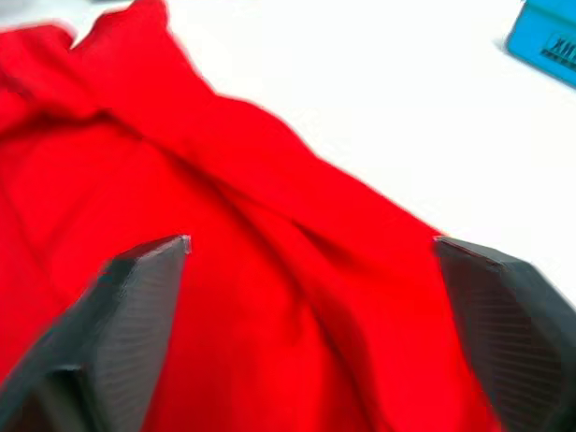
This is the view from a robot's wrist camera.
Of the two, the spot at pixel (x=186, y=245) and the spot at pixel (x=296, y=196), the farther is the spot at pixel (x=296, y=196).
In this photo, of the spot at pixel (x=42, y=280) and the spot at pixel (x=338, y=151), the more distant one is the spot at pixel (x=338, y=151).
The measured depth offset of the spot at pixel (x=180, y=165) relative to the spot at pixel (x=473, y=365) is 15 centimeters.
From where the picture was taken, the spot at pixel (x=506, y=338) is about 7 centimeters away.
